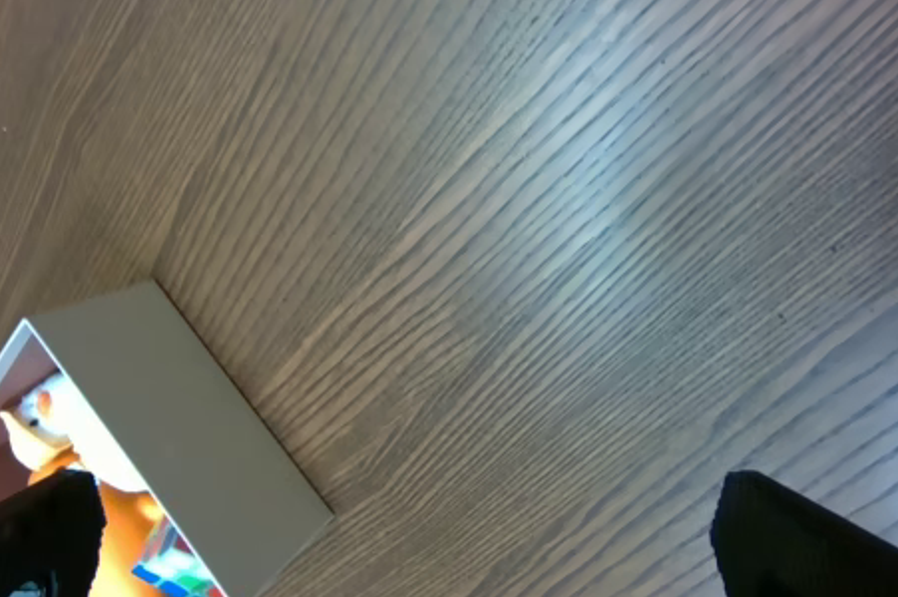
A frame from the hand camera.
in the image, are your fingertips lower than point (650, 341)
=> Yes.
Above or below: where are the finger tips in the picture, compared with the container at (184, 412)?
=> Below.
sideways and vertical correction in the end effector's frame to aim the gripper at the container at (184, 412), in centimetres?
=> 12.4 cm to the left; 15.4 cm down.
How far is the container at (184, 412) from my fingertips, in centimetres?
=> Around 30.2 cm.
